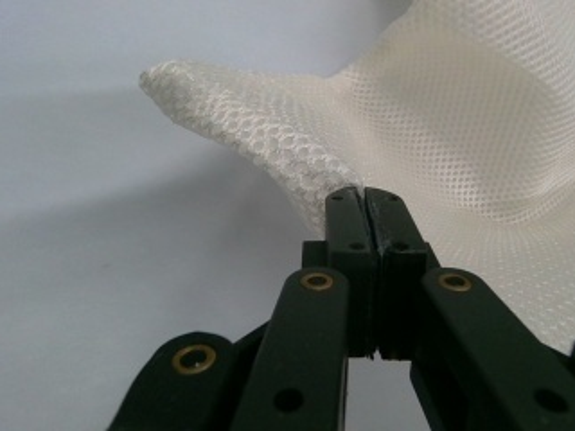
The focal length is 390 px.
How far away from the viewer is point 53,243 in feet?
0.522

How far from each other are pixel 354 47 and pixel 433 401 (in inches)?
9.50

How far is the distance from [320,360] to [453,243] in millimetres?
154

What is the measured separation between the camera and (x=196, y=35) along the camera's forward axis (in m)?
0.221

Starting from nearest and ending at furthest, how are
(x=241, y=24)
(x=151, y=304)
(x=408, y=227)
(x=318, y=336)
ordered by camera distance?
(x=318, y=336) < (x=408, y=227) < (x=151, y=304) < (x=241, y=24)

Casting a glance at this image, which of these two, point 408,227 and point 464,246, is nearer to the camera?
point 408,227

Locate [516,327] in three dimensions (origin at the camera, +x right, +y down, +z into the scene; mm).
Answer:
(38, 19, 62)

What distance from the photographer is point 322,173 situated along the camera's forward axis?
0.464 feet

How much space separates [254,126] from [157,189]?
62 mm

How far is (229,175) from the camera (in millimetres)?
192

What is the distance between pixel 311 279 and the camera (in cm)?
8.0

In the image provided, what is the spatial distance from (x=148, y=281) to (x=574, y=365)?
14.6 cm

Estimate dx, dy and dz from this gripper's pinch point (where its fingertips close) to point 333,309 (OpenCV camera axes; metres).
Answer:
(-0.011, 0.015, -0.041)

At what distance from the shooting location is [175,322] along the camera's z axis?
6.25 inches

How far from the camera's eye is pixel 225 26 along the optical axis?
23.1 cm

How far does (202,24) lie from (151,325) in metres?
0.166

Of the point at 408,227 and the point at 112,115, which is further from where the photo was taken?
the point at 112,115

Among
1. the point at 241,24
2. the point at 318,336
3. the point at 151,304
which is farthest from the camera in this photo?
the point at 241,24

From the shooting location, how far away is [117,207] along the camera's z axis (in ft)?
0.563

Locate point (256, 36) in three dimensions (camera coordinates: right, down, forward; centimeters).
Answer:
(-1.8, -10.7, 23.5)

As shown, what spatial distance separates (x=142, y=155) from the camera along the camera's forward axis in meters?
0.184

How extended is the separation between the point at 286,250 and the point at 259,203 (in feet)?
0.085

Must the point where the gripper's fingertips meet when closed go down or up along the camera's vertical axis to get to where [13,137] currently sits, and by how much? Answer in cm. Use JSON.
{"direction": "up", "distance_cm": 3.4}

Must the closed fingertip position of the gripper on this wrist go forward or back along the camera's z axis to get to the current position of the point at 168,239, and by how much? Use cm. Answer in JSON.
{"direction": "forward", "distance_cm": 6.2}

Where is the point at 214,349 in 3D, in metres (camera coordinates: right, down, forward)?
(-0.012, 0.022, 0.064)

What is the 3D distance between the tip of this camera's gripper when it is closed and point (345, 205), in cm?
0.8
